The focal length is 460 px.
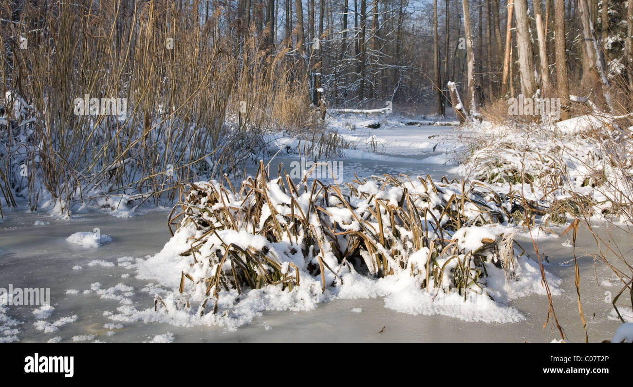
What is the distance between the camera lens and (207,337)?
5.31ft

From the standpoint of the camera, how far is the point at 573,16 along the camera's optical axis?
20094 mm

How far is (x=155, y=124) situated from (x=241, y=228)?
2.11 metres

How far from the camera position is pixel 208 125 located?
4.32 meters

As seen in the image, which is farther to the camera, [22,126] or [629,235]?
[22,126]

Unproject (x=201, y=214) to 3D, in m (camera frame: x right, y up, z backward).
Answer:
(-0.64, -0.11, -2.55)

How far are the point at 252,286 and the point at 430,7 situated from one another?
31.1 m

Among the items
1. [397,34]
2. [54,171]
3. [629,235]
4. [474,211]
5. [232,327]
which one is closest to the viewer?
[232,327]

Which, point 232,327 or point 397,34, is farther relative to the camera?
point 397,34

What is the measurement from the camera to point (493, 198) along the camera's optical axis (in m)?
3.38

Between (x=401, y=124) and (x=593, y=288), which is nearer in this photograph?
(x=593, y=288)

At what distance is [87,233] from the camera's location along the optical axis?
2.81m

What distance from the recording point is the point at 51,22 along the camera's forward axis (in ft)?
10.5

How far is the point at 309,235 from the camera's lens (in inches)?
89.4

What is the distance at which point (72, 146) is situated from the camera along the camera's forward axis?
12.3 ft

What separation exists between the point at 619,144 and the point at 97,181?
3.89 m

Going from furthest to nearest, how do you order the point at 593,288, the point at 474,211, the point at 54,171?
the point at 54,171 → the point at 474,211 → the point at 593,288

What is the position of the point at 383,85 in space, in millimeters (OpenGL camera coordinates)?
(4046, 6517, -27797)

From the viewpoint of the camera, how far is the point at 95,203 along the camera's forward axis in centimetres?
370

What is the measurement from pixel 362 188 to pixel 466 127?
792cm

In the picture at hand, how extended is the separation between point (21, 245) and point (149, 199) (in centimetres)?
140

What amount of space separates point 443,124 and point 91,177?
49.8ft

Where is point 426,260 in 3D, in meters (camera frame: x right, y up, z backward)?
(0.49, -0.30, -2.05)
